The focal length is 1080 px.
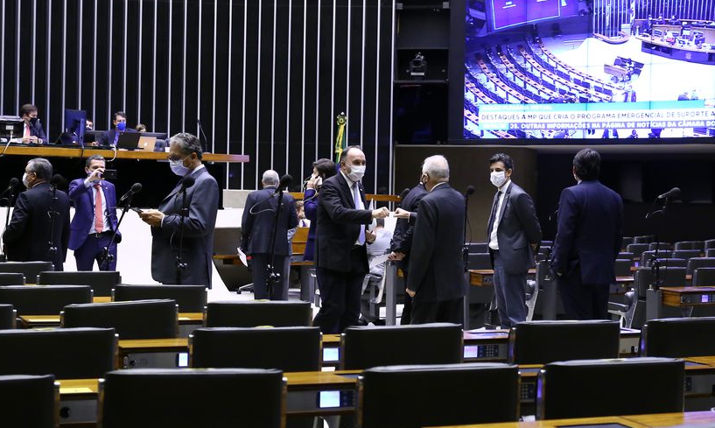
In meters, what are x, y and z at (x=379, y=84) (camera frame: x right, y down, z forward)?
(0.37, -2.20, 18.49)

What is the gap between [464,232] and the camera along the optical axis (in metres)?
6.48

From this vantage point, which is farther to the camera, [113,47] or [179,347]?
[113,47]

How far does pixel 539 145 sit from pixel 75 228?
1028 centimetres

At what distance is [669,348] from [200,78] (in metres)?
14.3

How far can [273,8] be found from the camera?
1801 centimetres

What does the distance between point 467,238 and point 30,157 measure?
15.2ft

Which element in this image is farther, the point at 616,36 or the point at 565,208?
the point at 616,36

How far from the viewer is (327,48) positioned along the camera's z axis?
1831 cm

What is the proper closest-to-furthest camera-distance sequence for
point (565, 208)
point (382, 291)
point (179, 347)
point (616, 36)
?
point (179, 347)
point (565, 208)
point (382, 291)
point (616, 36)

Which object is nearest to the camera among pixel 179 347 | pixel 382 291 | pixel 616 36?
pixel 179 347

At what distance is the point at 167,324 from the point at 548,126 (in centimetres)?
1334

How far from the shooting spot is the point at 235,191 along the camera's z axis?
50.1ft

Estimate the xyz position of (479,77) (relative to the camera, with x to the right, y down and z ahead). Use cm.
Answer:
(194, -219, 1755)

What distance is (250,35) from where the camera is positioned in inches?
706

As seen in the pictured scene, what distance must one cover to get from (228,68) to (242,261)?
738cm

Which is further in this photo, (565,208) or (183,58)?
(183,58)

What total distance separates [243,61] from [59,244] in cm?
1064

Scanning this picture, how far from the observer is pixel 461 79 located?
17.7 m

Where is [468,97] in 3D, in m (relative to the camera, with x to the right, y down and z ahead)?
(1.79, -1.88, 17.66)

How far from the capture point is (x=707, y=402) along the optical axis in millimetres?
3955

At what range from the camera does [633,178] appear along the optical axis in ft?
63.2

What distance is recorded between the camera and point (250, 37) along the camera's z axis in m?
17.9
